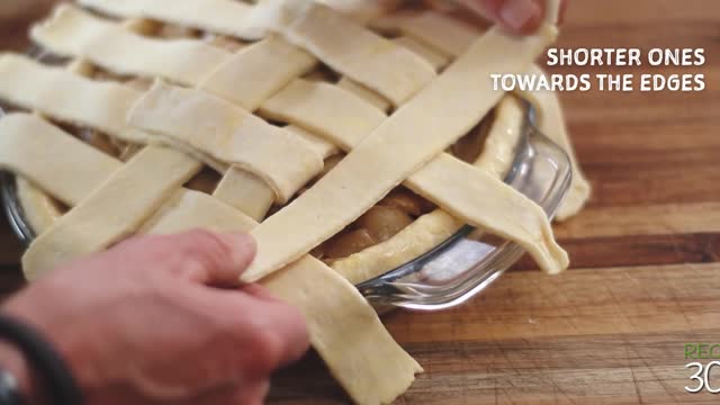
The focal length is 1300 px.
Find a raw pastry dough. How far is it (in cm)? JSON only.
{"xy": [396, 151], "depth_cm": 62.6}
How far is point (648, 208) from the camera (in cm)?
69.6
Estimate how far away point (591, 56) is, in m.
0.810
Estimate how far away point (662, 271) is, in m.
0.657
